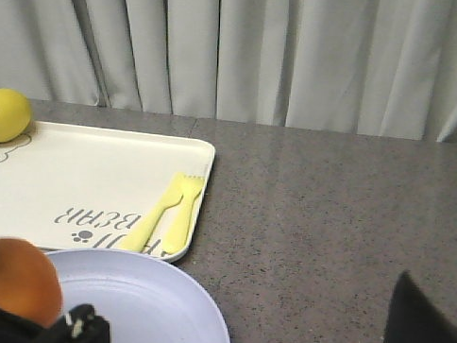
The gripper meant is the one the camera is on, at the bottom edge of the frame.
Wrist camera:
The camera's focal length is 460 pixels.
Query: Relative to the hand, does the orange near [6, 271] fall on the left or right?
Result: Left.
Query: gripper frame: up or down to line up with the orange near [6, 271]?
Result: Down.
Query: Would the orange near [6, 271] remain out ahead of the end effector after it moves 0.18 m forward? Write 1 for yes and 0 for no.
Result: 0
